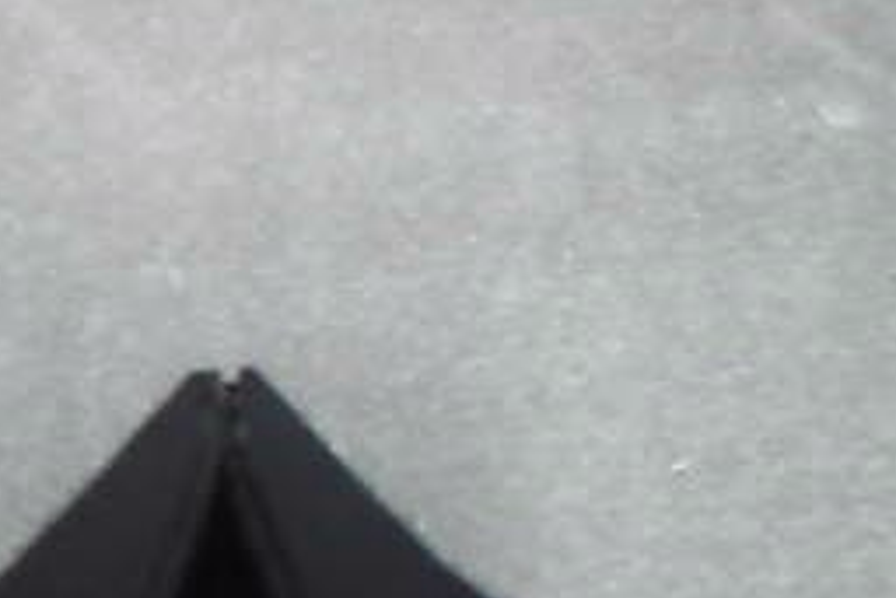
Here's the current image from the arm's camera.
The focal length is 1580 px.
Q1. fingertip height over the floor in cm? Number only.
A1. 7.2

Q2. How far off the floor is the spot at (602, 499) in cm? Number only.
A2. 0.0

